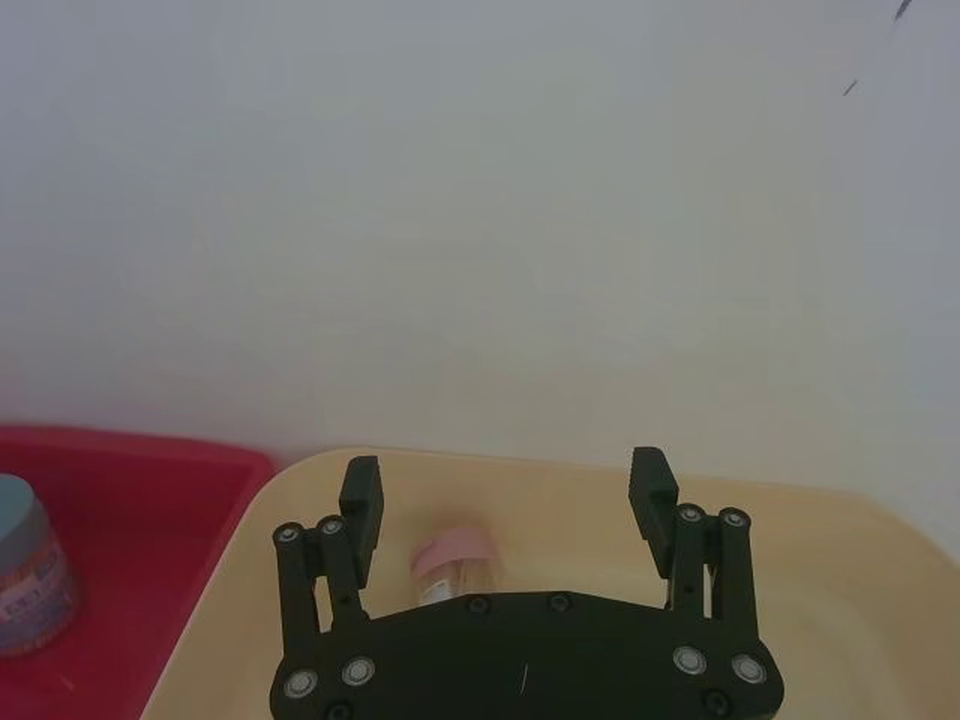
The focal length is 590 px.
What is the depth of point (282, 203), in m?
0.251
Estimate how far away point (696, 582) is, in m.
0.135
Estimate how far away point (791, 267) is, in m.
0.254
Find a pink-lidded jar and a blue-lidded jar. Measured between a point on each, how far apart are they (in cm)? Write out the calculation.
Pink-lidded jar: pixel (455, 566), depth ≈ 32.3 cm
Blue-lidded jar: pixel (38, 588), depth ≈ 27.8 cm
Gap in the image plane ≈ 19.6 cm
Depth gap = 32.3 - 27.8 = 4.5 cm
Straight-line distance = sqrt(gap in the image plane^2 + depth gap^2) = sqrt(19.6^2 + 4.5^2) = 20.1 cm
